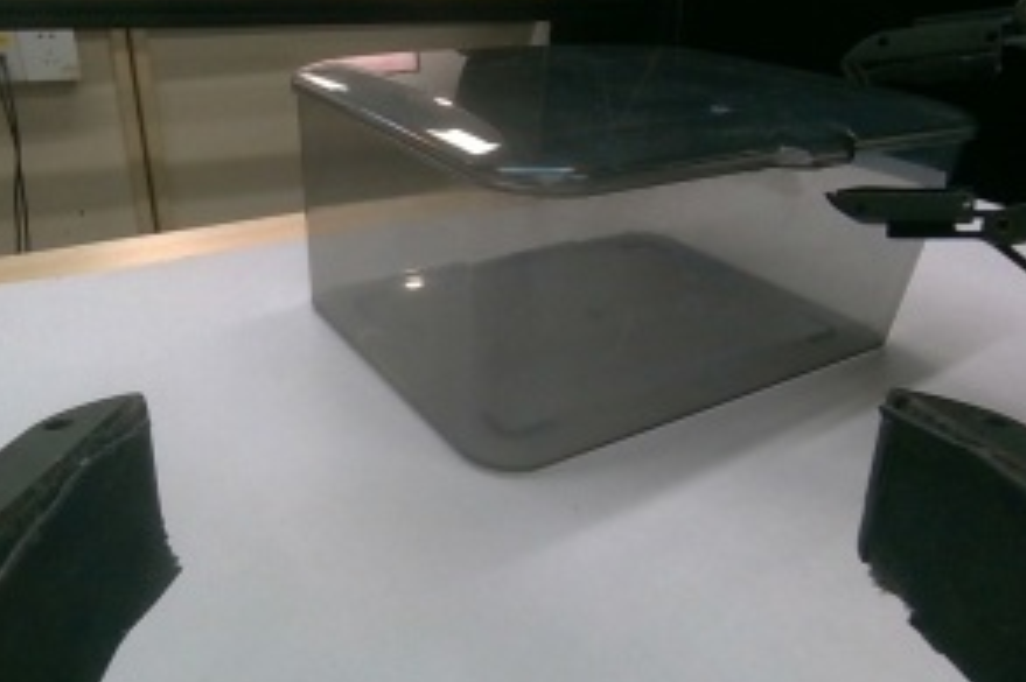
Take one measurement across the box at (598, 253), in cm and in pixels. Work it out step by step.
True size ≈ 23.0 cm
Edge pixels: (311, 268), (885, 239)
Size in pixels = √((885 - 311)² + (268 - 239)²) = 575 px
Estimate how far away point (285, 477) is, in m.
0.245
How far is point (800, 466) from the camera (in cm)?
26.1
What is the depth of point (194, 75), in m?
1.396
